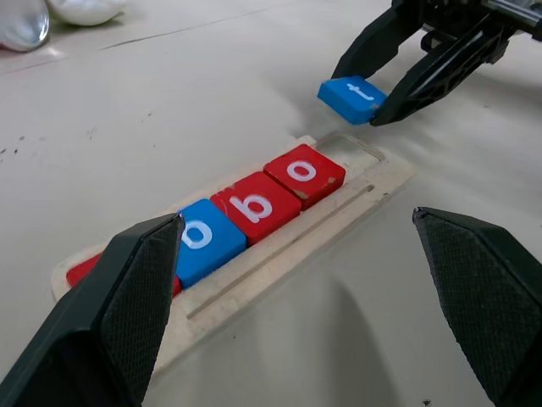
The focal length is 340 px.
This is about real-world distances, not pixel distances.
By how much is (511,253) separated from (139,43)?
0.30 metres

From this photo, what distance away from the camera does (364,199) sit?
16.9cm

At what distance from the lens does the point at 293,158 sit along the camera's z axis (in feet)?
0.56

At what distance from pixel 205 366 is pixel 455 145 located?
0.635 feet

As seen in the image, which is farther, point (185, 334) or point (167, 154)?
point (167, 154)

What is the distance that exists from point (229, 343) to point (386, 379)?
0.182ft

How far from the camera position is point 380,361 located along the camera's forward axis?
11.7 cm

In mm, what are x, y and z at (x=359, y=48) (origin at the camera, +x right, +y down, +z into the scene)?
(52, -92, 196)

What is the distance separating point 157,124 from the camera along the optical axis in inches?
8.01

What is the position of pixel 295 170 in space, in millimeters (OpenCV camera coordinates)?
(11, -17, 166)

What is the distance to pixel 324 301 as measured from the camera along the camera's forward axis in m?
0.13

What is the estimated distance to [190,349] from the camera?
115mm

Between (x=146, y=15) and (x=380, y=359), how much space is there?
352 millimetres

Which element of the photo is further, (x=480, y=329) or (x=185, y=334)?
(x=185, y=334)

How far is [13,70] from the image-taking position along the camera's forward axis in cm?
23.8

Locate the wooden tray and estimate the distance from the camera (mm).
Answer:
(372,182), 177 mm

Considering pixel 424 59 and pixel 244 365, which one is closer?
pixel 244 365

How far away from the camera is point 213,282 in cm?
12.9
